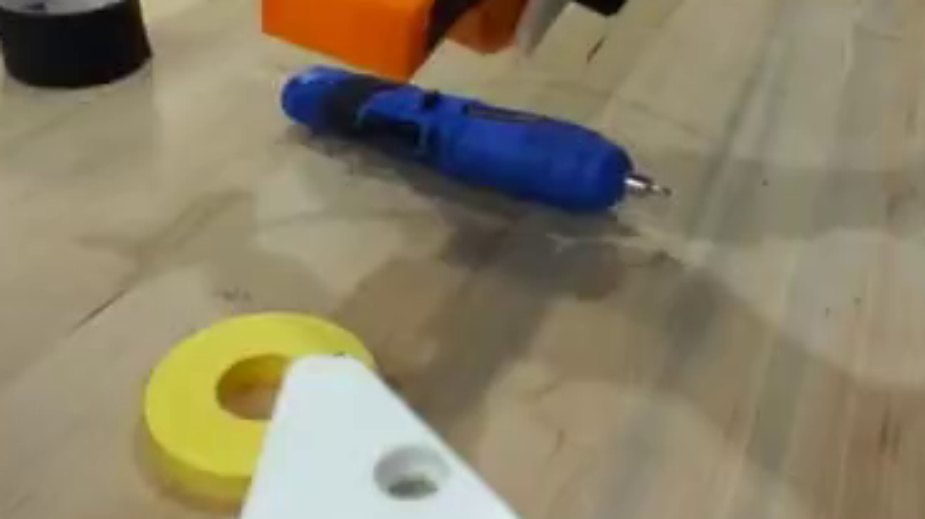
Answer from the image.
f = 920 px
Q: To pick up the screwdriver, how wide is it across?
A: Close to 41 mm.
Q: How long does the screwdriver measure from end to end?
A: Best guess, 229 mm.
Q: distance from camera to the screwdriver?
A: It's roughly 485 mm from the lens.
